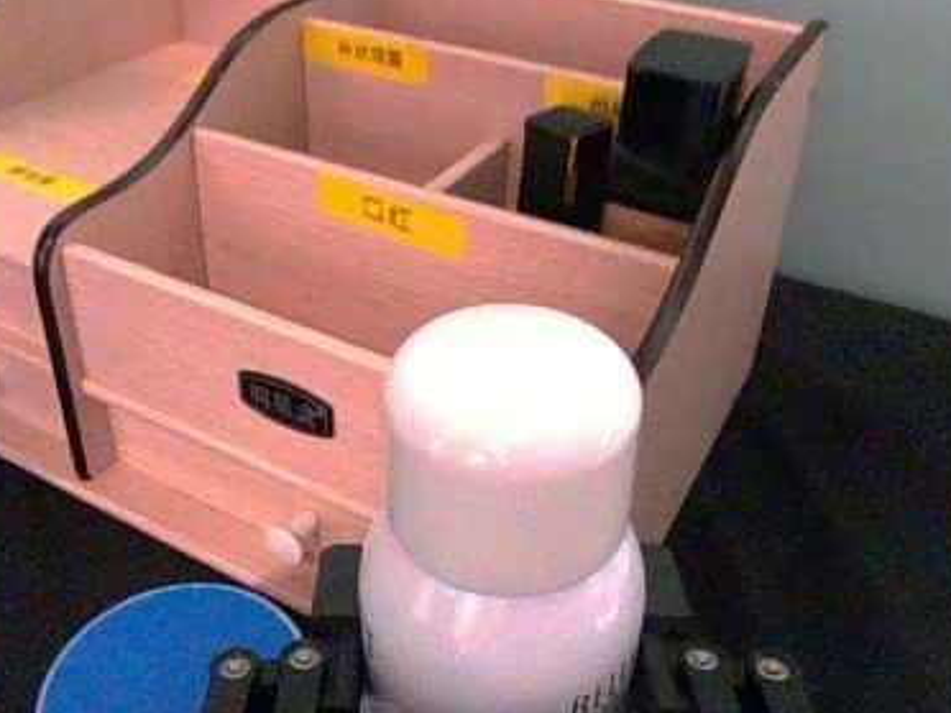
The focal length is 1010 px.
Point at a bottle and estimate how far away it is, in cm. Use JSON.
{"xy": [502, 558], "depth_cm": 12.5}
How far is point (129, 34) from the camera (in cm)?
42.7
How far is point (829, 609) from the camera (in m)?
0.29
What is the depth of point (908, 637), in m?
0.28
